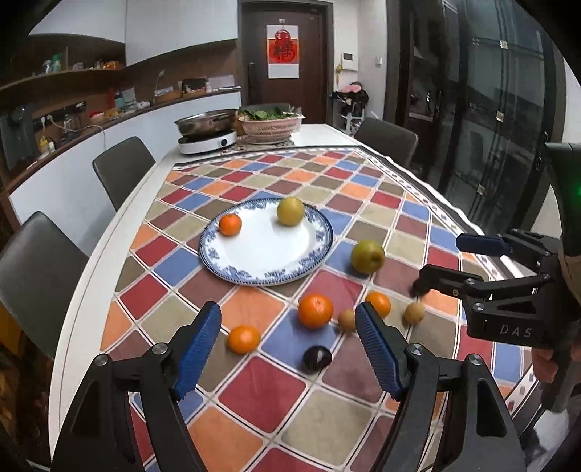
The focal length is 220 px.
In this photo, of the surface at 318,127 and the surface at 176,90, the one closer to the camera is the surface at 318,127.
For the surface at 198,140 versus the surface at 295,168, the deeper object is the surface at 198,140.
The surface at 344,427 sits 158mm from the camera.
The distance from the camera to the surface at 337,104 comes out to 1989mm.
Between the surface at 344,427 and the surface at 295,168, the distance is 595mm.
